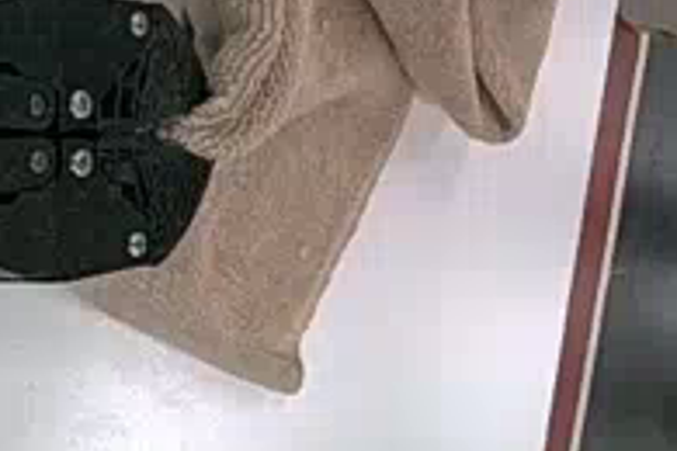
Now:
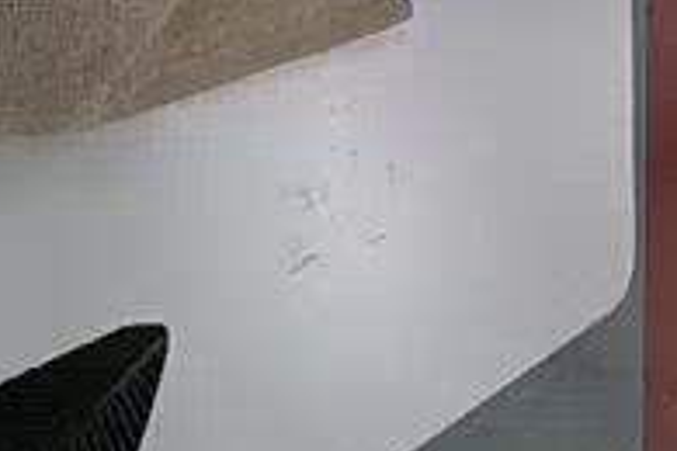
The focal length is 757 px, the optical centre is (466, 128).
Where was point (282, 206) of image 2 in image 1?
out of view
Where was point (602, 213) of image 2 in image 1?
out of view
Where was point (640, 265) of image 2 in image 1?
out of view
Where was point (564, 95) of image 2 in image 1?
out of view
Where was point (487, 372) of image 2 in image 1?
out of view
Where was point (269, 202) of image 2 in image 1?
out of view
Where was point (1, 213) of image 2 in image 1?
out of view
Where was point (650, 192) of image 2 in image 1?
out of view
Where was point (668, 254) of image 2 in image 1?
out of view
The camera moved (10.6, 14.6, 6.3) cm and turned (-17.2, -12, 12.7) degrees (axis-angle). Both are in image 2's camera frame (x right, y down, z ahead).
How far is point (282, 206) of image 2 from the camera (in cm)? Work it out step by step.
Same point in image 1: out of view, so can't triangulate
Estimated depth ~ 35.7 cm
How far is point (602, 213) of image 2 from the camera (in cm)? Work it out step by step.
Same point in image 1: out of view, so can't triangulate
Estimated depth ~ 57.8 cm
